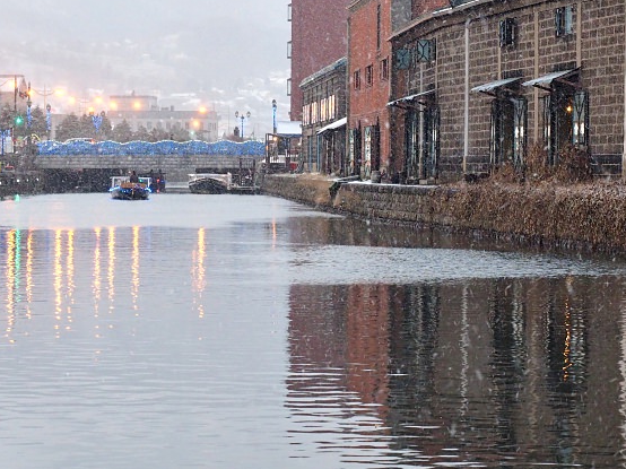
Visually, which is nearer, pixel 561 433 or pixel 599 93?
pixel 561 433

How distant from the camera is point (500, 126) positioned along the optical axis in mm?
50141

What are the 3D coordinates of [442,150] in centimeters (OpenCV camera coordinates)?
(445, -287, 5622)

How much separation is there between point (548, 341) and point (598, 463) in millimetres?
7115

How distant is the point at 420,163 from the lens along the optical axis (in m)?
59.9

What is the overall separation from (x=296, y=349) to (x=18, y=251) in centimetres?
2013

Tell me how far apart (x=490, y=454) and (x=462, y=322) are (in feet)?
29.4

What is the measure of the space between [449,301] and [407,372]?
24.9ft

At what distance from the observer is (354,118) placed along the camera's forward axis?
3024 inches

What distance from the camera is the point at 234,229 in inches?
1898

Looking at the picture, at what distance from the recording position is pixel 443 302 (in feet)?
74.2

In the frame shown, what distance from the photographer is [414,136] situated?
202ft

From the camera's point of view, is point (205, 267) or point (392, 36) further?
point (392, 36)

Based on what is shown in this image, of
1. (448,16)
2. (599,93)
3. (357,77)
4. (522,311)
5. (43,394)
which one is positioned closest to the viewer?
(43,394)

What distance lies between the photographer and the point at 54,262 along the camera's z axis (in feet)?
105

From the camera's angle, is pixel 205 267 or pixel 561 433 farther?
pixel 205 267

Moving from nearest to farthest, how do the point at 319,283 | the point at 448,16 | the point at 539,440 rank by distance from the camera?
the point at 539,440
the point at 319,283
the point at 448,16

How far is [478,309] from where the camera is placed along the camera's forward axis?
21.5 metres

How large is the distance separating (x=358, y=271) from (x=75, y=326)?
33.6 feet

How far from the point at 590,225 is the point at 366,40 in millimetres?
39264

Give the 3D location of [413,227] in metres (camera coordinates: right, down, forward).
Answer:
(2.91, -0.20, 47.67)

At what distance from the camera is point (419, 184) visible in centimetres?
5694

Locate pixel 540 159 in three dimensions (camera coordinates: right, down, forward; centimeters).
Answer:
(623, -204, 4468)
